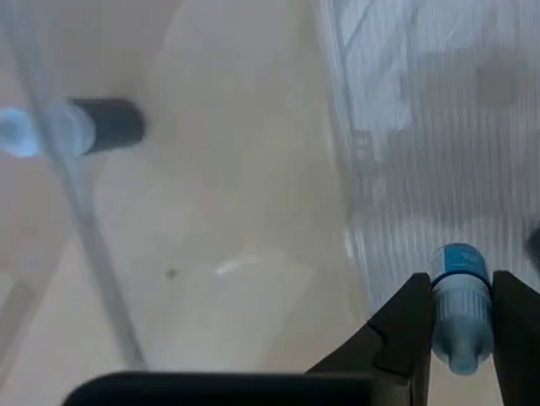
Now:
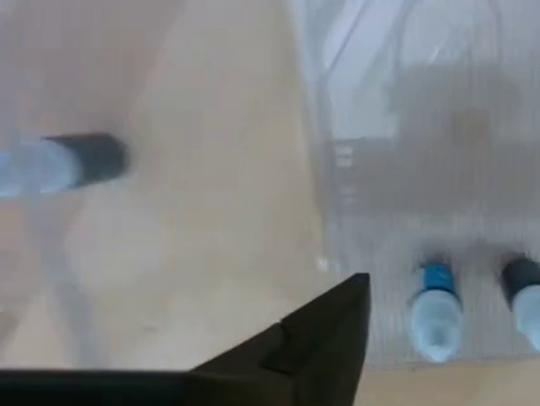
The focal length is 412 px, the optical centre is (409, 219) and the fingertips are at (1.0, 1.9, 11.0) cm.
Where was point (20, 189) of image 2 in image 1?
[42, 150]
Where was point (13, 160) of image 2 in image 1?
[37, 121]
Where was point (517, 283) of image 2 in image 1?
out of view
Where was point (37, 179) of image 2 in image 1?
[59, 142]
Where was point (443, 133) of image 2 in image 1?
[463, 115]
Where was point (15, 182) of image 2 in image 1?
[38, 142]
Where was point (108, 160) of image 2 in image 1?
[126, 125]
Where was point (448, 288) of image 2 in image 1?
[473, 272]
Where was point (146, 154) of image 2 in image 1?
[162, 122]
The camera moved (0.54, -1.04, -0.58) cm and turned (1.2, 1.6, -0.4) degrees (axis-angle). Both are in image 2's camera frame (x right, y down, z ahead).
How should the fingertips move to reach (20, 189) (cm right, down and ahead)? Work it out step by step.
In image 1: (42, 150)
Lens distortion: small
Without the rotation = (42, 150) rotated by (-1.2, -1.6, 0.4) degrees = (23, 155)
Disparity in y = 155 − 189 = -34 px
Pixels from centre = 155 − 219 = -64 px
Depth = (focal length × move down − pixels from centre × move ahead) ÷ disparity = (412 × (-1.04) − (-64) × (-0.58)) ÷ (-34) = (-428.48 − 37.12) ÷ (-34) = -465.6 ÷ (-34) = 13.7 cm
Right of the camera ≈ -13.1 cm
Down from the camera ≈ -1.0 cm
From the fingertips = (right, down, depth) − fingertips = (-13.1, -1.0, 13.7) − (1.0, 1.9, 11.0) = (-14.1, -2.9, 2.7) cm
Would the fingertips close on that exact spot? no
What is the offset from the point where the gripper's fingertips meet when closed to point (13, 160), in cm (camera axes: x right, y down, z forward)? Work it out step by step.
In image 1: (37, 121)
Lens distortion: small
Without the rotation = (37, 121) rotated by (-1.2, -1.6, 0.4) degrees = (18, 125)
Disparity in y = 125 − 160 = -35 px
Pixels from centre = 125 − 219 = -94 px
Depth = (focal length × move down − pixels from centre × move ahead) ÷ disparity = (412 × (-1.04) − (-94) × (-0.58)) ÷ (-35) = (-428.48 − 54.52) ÷ (-35) = -483 ÷ (-35) = 13.8 cm
Right of the camera = (x − centre x) × depth ÷ focal length = (13 − 409) × 13.8 ÷ 412 = -13.3 cm
Down from the camera = (y − centre y) × depth ÷ focal length = (160 − 219) × 13.8 ÷ 412 = -2.0 cm
From the fingertips = (right, down, depth) − fingertips = (-13.3, -2.0, 13.8) − (1.0, 1.9, 11.0) = (-14.3, -3.9, 2.8) cm
Would the fingertips close on that exact spot? no
